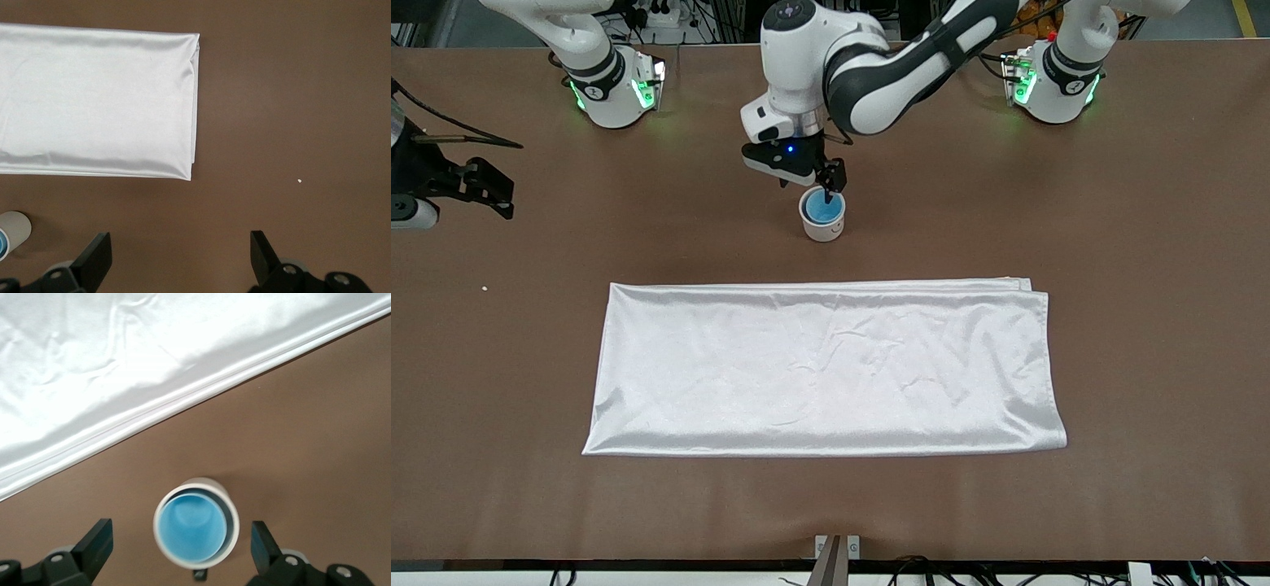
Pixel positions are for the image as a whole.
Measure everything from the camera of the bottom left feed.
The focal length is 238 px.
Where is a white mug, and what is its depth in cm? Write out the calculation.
Pixel: (160, 508)
Edge pixels: (161, 550), (232, 501)
Apparent size = sqrt((232 - 161)^2 + (550 - 501)^2) = 86 px
Physical size: about 9.4 cm
Depth = focal length * physical size / apparent size = 238 * 9.4 / 86 = 26.0 cm
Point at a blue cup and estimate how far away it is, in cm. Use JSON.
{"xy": [190, 527], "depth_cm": 30.6}
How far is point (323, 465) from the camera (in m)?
0.329
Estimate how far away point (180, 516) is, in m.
0.308
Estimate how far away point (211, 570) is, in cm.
34.2
